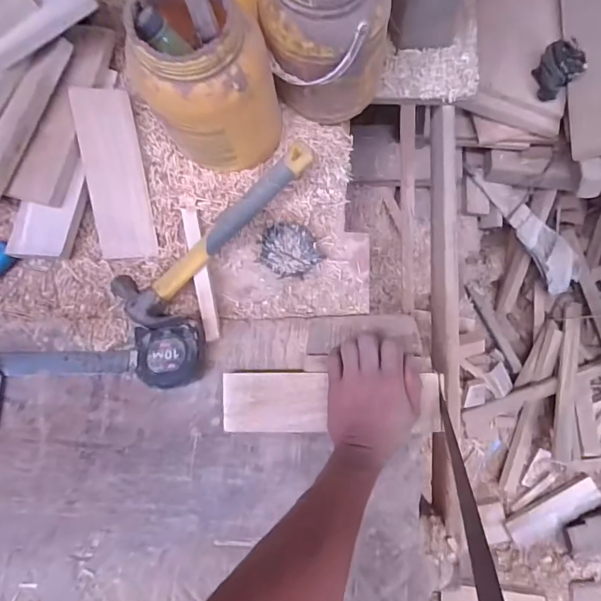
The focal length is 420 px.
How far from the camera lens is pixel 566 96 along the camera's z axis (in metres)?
0.760

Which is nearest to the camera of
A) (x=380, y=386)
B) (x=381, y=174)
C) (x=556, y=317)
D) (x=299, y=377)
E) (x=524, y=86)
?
(x=380, y=386)

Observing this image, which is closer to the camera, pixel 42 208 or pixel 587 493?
pixel 42 208

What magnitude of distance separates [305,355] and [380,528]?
0.769ft

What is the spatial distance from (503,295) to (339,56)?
2.872 ft

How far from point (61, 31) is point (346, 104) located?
37.5 centimetres

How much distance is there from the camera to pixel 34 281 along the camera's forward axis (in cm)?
64.4

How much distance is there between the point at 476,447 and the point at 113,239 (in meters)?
0.954

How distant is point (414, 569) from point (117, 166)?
0.658 meters

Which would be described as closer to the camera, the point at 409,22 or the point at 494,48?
the point at 409,22

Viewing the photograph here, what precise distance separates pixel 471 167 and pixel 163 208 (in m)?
0.681

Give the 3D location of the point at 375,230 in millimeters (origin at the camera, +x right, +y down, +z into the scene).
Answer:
(184, -168, 1015)

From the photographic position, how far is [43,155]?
23.93 inches

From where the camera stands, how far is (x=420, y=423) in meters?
0.520

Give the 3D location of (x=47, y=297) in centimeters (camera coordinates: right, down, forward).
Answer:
(-35.0, -0.4, 63.5)

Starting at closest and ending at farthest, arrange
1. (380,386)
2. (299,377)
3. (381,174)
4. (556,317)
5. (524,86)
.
(380,386) → (299,377) → (524,86) → (381,174) → (556,317)

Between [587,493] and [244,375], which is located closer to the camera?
[244,375]

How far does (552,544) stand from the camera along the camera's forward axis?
41.01 inches

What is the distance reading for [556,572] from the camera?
1.040 m

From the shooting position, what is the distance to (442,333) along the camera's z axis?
0.623 meters

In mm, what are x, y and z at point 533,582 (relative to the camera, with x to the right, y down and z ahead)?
(604, 732, 1038)

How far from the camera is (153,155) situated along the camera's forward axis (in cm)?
63.6

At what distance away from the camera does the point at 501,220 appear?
962 millimetres
